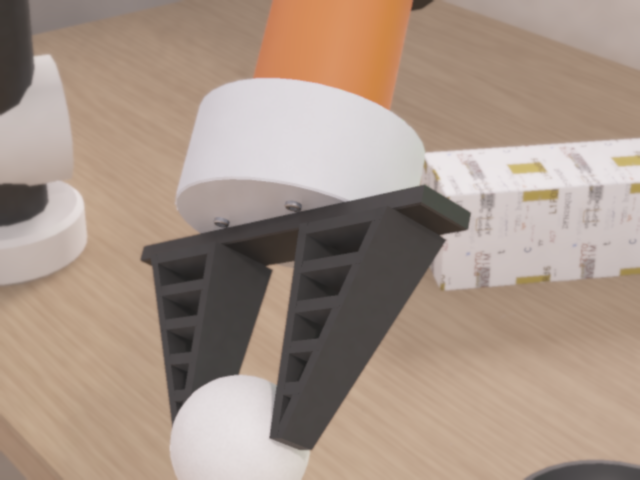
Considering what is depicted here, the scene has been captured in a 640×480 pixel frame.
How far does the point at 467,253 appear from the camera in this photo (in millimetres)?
848

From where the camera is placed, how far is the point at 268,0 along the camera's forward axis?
141.2 centimetres

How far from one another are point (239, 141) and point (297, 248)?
1.37 inches

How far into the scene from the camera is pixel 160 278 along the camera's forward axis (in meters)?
0.413

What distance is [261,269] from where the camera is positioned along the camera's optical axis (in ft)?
1.330

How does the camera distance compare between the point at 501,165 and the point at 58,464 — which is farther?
the point at 501,165

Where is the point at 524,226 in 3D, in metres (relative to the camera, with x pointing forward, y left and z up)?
(0.845, -0.135, 0.009)

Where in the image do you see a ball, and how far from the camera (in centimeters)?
(232, 434), 34.7 centimeters

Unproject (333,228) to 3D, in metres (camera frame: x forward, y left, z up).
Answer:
(0.354, -0.004, 0.003)

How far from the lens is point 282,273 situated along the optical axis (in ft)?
2.888

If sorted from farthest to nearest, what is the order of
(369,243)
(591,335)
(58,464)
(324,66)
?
(591,335) > (58,464) > (324,66) > (369,243)

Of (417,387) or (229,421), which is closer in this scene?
(229,421)

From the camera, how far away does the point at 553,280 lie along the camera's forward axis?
0.869 metres

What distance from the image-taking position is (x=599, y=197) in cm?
84.3

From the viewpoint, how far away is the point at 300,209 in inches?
14.49

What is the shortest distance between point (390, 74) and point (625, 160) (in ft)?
1.664

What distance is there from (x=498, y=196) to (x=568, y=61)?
0.454 m

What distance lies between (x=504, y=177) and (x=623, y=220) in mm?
86
